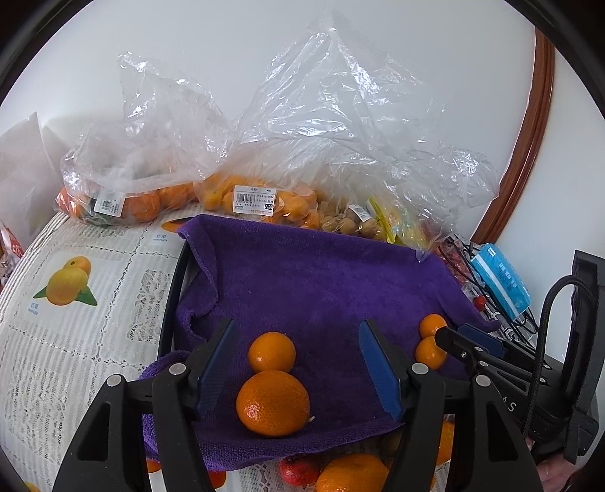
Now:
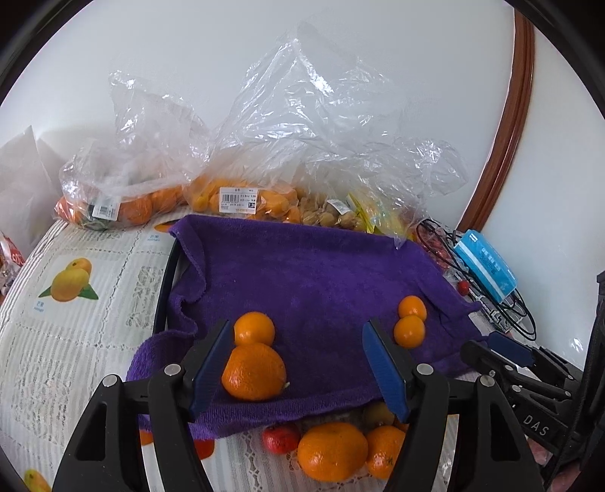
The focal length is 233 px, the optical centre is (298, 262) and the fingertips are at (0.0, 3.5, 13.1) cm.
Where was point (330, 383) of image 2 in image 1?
[355, 412]
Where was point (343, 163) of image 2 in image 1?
[369, 167]
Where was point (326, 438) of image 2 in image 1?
[351, 474]
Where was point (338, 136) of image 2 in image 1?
[378, 139]
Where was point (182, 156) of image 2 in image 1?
[196, 148]
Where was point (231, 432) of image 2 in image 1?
[246, 465]
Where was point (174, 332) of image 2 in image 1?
[182, 353]
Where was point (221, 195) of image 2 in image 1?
[236, 194]
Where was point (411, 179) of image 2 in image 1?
[444, 192]
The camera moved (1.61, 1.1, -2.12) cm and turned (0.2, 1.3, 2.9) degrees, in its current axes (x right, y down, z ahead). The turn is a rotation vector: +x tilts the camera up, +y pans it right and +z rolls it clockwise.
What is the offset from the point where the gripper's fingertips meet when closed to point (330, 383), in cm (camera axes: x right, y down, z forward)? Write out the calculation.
In image 1: (355, 412)
Lens distortion: too large to triangulate
Depth ≈ 16.7 cm
Right of the camera ≈ 2.5 cm
Down from the camera ≈ 9.7 cm
From the fingertips = (right, down, depth) - fingertips = (2.5, 9.7, 16.7) - (0.0, 3.5, 13.1) = (2.5, 6.2, 3.6) cm
Between the fingers? no
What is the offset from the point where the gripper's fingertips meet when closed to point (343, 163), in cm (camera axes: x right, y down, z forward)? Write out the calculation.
In image 1: (369, 167)
Lens distortion: too large to triangulate
Depth ≈ 27.4 cm
Right of the camera ≈ 5.7 cm
Down from the camera ≈ -12.6 cm
From the fingertips = (right, down, depth) - fingertips = (5.7, -12.6, 27.4) - (0.0, 3.5, 13.1) = (5.7, -16.1, 14.3) cm
Between the fingers? no
